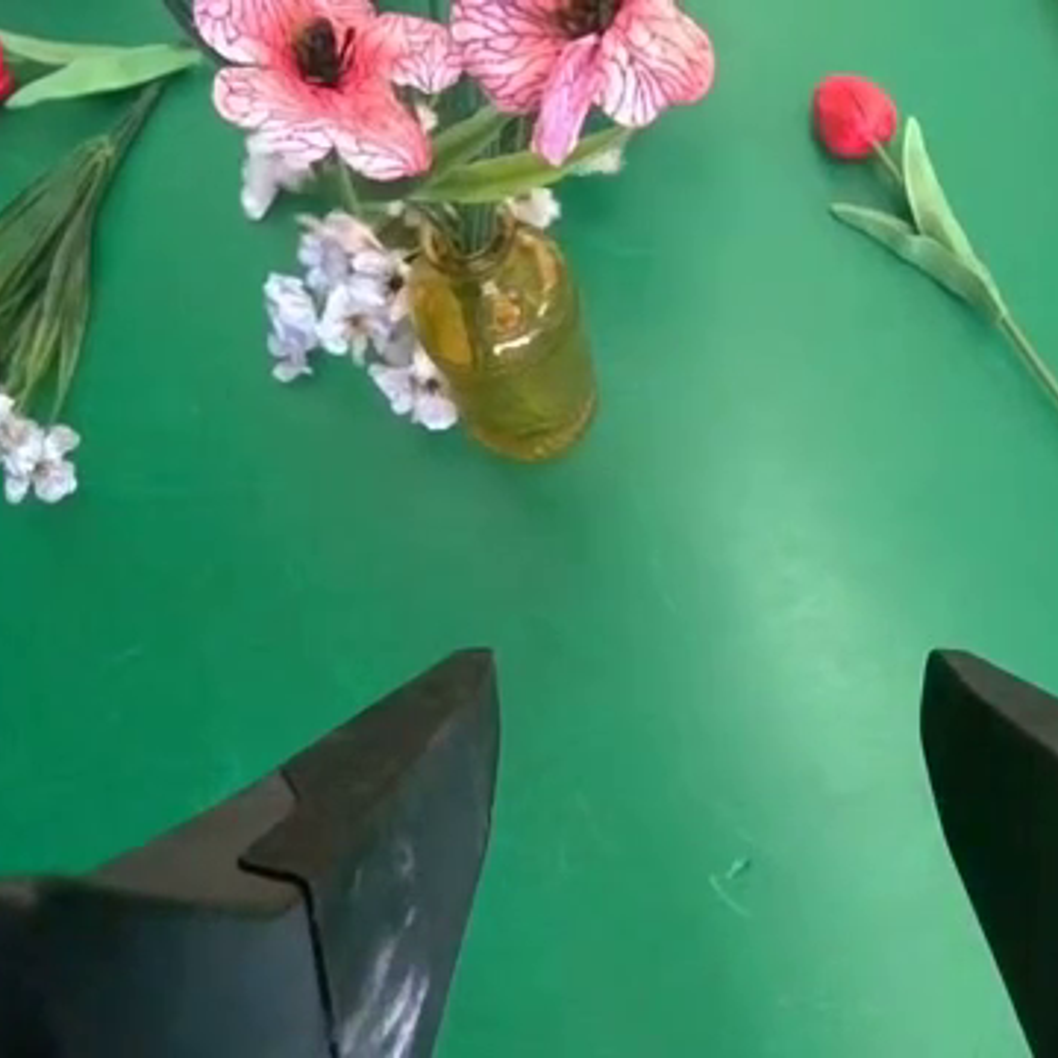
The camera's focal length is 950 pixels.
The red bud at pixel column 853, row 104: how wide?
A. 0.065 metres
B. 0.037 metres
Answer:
B
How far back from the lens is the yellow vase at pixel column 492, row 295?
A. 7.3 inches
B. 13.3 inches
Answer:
B
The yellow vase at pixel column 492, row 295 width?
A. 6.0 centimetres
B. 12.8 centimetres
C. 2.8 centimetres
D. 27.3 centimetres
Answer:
A
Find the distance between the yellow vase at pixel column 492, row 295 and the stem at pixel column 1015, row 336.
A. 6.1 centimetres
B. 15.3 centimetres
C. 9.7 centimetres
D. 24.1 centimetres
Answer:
D
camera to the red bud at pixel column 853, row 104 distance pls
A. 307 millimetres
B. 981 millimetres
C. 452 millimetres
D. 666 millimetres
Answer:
C
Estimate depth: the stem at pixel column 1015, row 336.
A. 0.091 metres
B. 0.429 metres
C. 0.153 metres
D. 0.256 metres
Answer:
B
